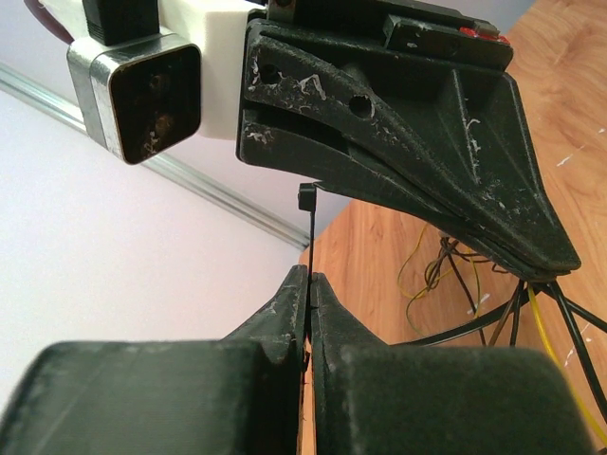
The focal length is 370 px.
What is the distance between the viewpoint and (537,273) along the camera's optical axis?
11.4 centimetres

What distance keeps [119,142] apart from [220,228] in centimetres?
69.1

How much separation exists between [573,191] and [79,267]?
0.662 meters

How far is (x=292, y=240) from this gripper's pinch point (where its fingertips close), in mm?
745

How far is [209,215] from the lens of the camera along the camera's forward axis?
81.4 centimetres

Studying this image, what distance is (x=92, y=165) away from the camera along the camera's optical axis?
28.74 inches

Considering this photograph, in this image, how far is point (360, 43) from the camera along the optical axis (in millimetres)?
130

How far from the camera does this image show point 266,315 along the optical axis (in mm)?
95

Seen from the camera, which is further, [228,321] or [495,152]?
[228,321]

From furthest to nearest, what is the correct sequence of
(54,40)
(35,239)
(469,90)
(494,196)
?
(54,40) > (35,239) > (469,90) > (494,196)

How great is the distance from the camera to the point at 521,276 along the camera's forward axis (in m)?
0.116

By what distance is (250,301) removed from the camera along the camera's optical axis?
2.395ft

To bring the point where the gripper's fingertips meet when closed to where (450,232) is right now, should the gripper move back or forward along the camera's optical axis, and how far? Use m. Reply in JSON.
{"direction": "back", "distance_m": 0.023}

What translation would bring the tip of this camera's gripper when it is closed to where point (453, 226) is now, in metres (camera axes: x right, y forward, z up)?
(0.049, -0.026, 0.020)

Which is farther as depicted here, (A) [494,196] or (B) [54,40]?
(B) [54,40]

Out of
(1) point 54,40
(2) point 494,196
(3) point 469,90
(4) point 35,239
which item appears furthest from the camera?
(1) point 54,40

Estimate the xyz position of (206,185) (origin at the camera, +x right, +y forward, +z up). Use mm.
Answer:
(-231, 832, 102)

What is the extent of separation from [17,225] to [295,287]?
65.4 cm

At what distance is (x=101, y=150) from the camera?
0.763 m

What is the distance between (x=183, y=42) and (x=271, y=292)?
673 mm

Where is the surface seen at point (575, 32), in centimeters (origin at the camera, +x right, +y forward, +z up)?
(27.7, 38.1, 20.7)

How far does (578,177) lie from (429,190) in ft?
0.809

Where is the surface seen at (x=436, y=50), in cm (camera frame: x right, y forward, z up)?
(4.7, 13.4, 6.6)

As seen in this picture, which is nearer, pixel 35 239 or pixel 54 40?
pixel 35 239

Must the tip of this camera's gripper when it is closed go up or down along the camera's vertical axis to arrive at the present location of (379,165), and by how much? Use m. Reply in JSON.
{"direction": "up", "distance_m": 0.042}

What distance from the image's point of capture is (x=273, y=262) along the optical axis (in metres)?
0.832

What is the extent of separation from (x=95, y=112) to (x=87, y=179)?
675 mm
